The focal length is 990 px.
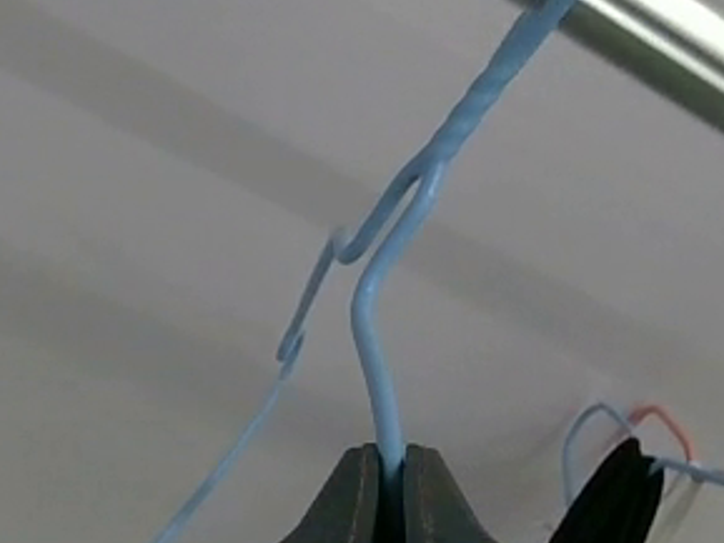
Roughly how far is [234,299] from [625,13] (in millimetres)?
280

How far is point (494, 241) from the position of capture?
0.42m

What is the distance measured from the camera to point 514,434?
0.47 metres

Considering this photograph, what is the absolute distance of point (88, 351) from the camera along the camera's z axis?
440mm

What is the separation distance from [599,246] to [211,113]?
0.17 metres

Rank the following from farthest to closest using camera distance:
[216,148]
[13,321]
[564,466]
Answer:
1. [564,466]
2. [13,321]
3. [216,148]

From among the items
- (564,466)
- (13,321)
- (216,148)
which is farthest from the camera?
(564,466)

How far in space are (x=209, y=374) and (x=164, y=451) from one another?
50 mm

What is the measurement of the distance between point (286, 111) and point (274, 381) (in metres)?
0.13

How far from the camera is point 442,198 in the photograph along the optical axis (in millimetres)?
411

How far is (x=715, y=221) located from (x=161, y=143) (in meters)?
0.23

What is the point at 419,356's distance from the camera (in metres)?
0.45

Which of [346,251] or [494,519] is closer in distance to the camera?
[346,251]

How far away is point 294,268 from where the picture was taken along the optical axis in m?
0.42

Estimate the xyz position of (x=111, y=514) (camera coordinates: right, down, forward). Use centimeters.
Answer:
(-12.4, 12.1, 48.4)

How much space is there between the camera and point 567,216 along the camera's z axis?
1.367ft

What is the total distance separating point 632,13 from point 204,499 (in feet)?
1.20

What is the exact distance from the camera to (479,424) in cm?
46.5

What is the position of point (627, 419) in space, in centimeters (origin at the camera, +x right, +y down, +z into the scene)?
(12.8, 7.1, 46.5)

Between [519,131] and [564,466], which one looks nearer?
[519,131]

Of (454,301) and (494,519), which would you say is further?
(494,519)

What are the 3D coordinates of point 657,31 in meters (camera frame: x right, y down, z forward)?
(0.053, -0.043, 0.176)

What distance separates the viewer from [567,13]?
0.17 metres
